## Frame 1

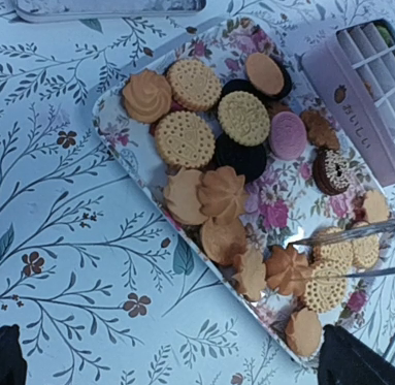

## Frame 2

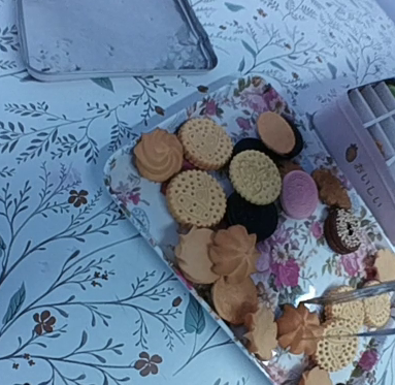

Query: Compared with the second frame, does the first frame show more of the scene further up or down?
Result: down
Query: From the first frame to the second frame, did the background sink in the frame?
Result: yes
